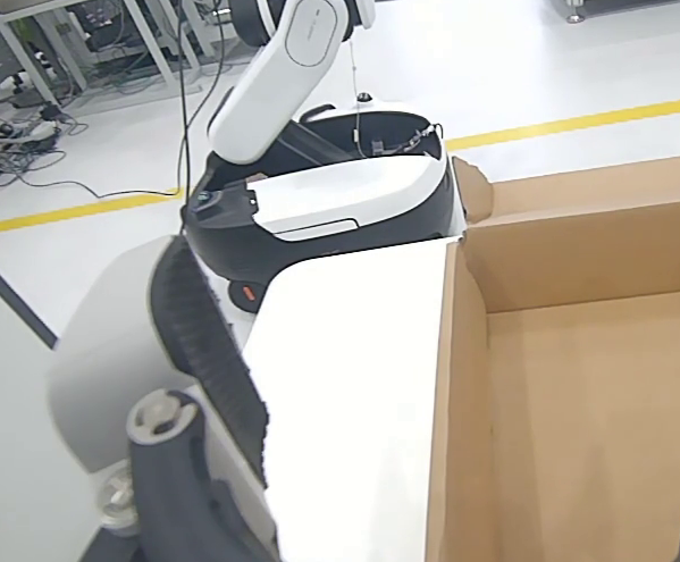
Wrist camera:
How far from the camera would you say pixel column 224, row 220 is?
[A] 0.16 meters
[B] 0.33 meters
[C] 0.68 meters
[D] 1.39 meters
D
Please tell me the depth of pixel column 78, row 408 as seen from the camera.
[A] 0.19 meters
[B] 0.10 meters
B
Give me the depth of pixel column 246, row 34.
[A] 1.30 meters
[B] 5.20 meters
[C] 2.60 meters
A
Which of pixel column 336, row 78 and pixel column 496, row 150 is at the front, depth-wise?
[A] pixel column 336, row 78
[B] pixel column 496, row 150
B
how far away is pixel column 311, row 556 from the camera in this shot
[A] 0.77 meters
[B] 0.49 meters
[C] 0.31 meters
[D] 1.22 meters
C
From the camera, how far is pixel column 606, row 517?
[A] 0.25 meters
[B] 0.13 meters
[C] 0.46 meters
A
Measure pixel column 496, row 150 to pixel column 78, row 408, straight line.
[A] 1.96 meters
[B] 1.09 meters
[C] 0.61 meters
A
